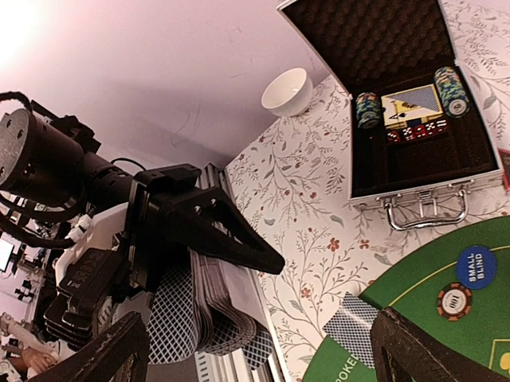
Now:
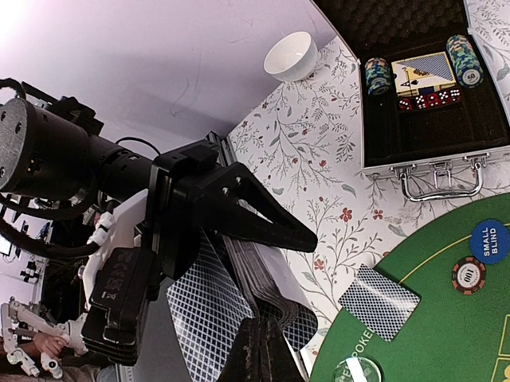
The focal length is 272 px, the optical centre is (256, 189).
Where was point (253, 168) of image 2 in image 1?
[246, 199]
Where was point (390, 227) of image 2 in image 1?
[375, 256]
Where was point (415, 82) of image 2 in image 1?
[403, 114]
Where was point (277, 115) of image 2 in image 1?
[273, 149]
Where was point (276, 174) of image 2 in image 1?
[268, 206]
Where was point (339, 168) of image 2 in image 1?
[329, 199]
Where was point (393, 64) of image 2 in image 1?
[382, 98]
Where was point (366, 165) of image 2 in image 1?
[353, 195]
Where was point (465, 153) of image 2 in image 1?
[450, 181]
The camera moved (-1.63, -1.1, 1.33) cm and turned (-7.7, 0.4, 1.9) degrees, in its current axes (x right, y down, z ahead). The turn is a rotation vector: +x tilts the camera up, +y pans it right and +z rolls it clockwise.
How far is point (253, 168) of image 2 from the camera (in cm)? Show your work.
Match in image 1: (246, 199)
Lens distortion: small
With the camera's turn undone = (246, 199) rotated by (7.7, -0.4, -1.9) degrees = (244, 163)
Parallax in x = 244 − 253 = -9 px, too small to triangulate
Depth ≈ 52.4 cm
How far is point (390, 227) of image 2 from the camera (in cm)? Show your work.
Match in image 1: (375, 256)
Lens distortion: too large to triangulate
Depth ≈ 30.7 cm
